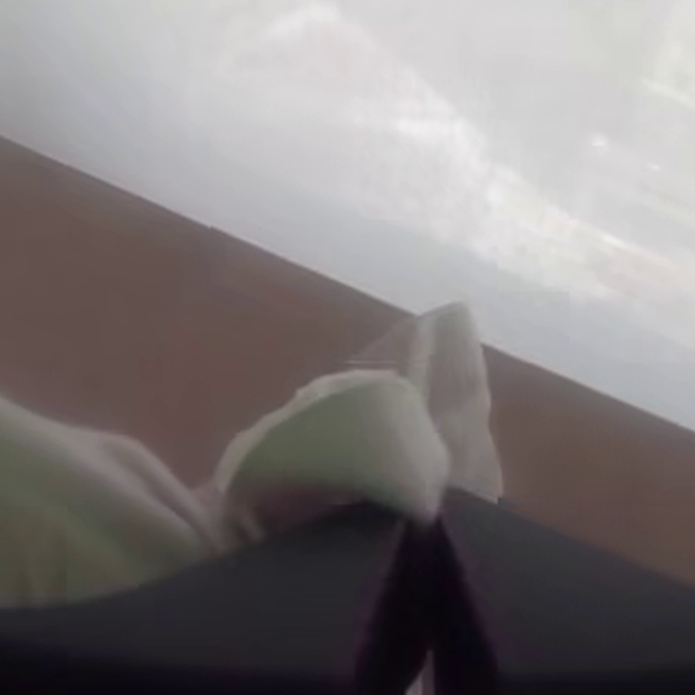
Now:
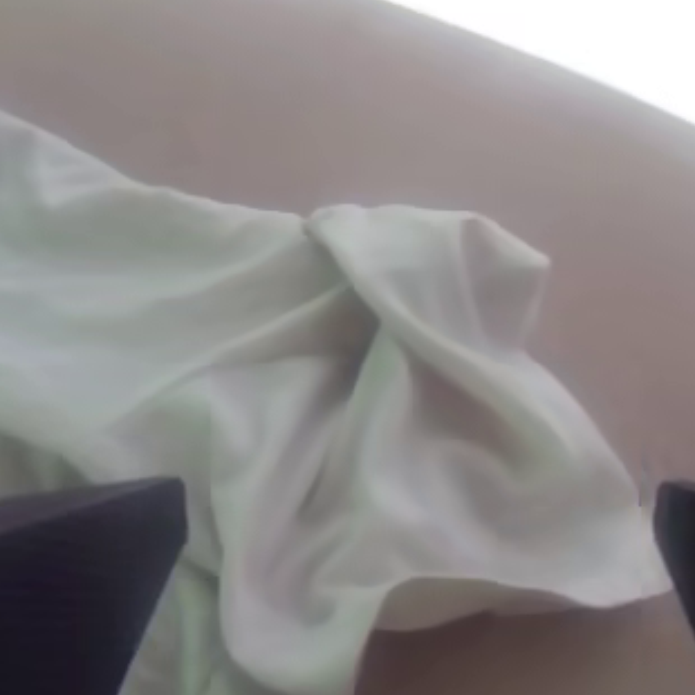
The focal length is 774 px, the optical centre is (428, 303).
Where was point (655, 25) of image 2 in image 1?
[584, 215]
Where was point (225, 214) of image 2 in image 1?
out of view
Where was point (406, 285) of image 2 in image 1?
out of view
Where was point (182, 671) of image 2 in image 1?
out of view
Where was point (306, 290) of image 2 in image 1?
out of view
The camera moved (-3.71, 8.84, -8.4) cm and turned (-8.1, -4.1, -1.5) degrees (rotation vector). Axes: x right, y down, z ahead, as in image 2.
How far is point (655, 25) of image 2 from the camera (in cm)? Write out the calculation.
Match in image 1: (584, 215)
Lens distortion: too large to triangulate
Depth by eye ≈ 51.8 cm
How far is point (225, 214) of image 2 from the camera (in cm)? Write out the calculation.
Match in image 1: out of view, so can't triangulate
Depth by eye ≈ 26.2 cm
